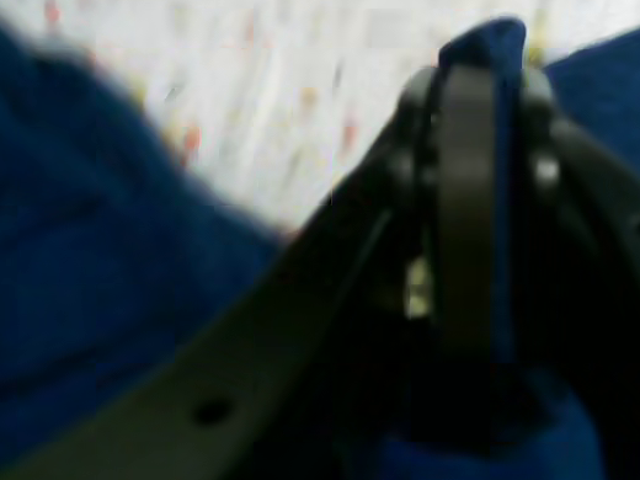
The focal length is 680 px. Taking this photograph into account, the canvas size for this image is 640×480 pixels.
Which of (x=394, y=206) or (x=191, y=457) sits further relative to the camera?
(x=394, y=206)

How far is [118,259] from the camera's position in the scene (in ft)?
1.06

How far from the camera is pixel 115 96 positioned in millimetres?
337

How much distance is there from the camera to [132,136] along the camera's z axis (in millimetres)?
330

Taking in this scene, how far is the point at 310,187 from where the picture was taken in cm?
31.2

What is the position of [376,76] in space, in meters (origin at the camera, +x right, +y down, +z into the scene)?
(0.026, -0.075, 0.310)

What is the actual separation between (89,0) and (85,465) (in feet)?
1.09

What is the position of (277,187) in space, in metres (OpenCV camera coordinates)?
(-0.017, -0.024, 0.315)

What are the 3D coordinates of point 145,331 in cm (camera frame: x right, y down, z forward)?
(-6.9, 3.7, 31.6)

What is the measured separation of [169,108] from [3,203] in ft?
0.27

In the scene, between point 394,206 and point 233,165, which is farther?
point 233,165

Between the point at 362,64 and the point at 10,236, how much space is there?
0.17 meters

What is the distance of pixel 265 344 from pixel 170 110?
0.915ft

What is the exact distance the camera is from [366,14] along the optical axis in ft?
1.03

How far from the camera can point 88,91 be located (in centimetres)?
33.8

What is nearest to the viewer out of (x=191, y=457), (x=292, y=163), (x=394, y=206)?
(x=191, y=457)

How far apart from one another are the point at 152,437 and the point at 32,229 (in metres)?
0.30

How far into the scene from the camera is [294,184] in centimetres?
31.3

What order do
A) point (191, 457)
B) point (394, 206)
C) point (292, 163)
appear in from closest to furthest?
1. point (191, 457)
2. point (394, 206)
3. point (292, 163)

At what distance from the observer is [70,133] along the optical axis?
13.31 inches

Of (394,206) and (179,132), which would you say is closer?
(394,206)

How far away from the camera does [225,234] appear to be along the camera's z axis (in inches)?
12.35
